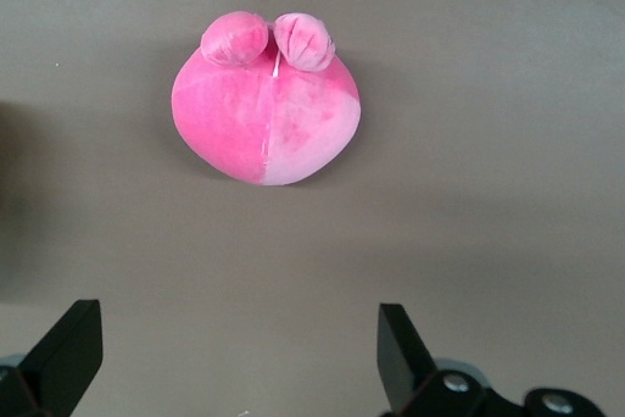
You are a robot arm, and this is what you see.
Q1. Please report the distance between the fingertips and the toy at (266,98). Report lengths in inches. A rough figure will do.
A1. Around 11 in to the toy at (266,98).

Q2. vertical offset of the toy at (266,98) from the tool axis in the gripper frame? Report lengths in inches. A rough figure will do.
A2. Move the gripper 3 in up.

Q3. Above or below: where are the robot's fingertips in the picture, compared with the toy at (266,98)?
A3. The robot's fingertips appear below the toy at (266,98) in the picture.

